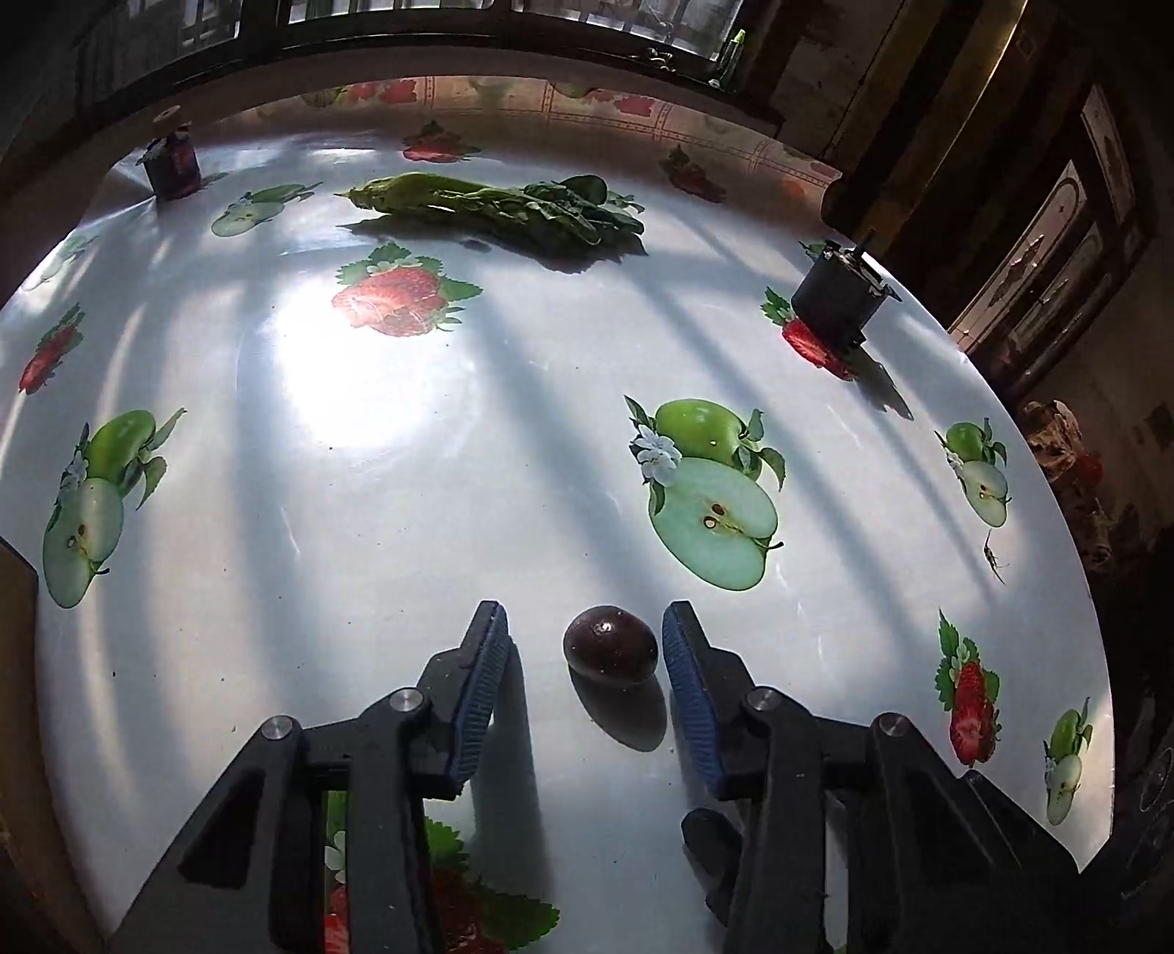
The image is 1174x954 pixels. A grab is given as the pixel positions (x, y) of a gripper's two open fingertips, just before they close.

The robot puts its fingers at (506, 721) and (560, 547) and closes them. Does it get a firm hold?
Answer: No

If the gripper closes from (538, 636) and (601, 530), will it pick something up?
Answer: No

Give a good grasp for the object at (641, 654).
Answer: [[570, 715], [634, 600]]

